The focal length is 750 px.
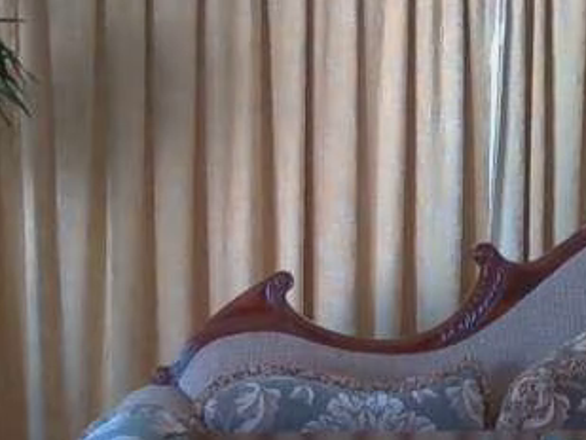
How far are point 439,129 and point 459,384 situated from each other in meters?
1.027

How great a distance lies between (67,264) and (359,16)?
1.300m

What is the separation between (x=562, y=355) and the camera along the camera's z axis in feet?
5.882

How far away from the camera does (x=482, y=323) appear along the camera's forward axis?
2.020 metres

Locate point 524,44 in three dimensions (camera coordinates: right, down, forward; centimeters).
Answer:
(78.9, -59.6, 256.1)

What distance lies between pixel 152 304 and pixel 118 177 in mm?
451

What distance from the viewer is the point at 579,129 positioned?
2.592 metres

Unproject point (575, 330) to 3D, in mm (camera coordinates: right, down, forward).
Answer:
(742, 291, 1911)

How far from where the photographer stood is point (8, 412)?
2.573m

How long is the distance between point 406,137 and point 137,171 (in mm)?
923

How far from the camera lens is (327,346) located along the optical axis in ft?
6.541

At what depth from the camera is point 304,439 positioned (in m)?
0.818

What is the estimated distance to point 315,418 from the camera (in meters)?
1.714

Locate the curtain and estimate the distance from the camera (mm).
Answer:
(450, 156), 2532 mm

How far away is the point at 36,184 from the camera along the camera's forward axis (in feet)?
8.453
